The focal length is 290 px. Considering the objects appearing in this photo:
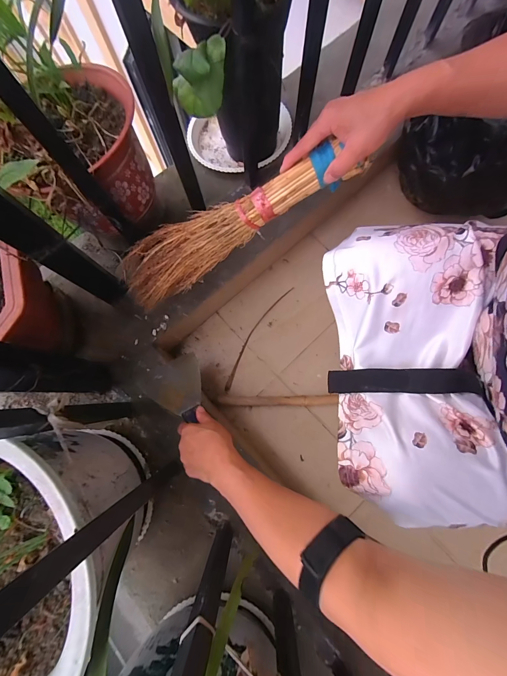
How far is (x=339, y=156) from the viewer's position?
0.332 m

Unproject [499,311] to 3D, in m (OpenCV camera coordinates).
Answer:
(0.199, -0.022, 0.236)

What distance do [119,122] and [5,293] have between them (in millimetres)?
282

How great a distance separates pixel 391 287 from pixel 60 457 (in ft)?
1.468

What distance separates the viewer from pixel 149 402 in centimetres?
51.3

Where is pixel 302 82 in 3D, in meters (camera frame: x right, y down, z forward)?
(0.087, -0.455, 0.519)

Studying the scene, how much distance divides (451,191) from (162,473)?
28.87 inches

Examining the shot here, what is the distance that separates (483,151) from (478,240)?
0.909ft

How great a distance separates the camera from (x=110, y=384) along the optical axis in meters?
0.499

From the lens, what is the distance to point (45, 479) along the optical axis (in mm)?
269

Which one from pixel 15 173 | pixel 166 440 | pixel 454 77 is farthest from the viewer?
pixel 166 440

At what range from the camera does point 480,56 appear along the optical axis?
277 mm

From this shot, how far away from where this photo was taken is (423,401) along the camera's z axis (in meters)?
0.364

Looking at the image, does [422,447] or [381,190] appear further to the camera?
[381,190]

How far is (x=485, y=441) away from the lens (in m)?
0.313

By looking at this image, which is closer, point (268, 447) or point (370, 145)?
point (370, 145)

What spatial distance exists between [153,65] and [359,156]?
235mm

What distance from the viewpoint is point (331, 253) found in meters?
0.406

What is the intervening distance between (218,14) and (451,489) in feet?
2.058

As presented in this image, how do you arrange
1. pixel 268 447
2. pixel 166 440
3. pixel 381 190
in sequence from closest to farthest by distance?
pixel 166 440, pixel 268 447, pixel 381 190

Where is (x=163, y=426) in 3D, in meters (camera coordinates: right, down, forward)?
(-0.156, 0.154, 0.505)

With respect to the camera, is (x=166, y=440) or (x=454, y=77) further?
(x=166, y=440)

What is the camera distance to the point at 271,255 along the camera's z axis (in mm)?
699
